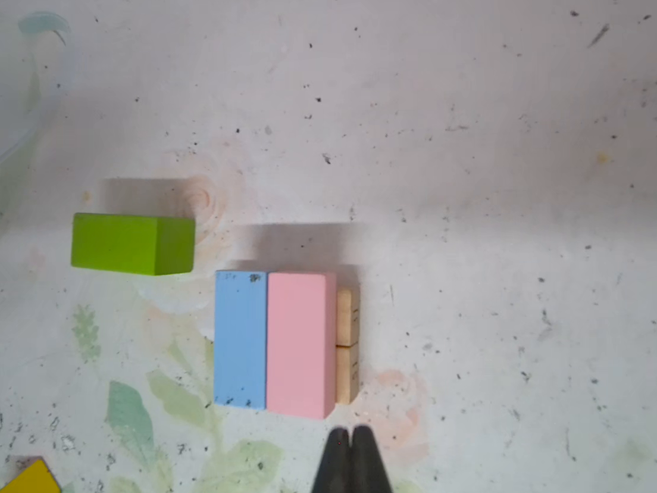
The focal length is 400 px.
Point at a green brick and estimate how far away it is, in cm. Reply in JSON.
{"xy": [116, 243], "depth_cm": 21.7}
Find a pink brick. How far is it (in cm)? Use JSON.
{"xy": [303, 295], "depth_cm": 18.1}
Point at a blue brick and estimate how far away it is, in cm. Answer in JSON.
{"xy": [239, 287], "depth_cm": 19.2}
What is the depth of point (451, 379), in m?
0.187
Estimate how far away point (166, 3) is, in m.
0.251
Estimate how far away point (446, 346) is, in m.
0.189
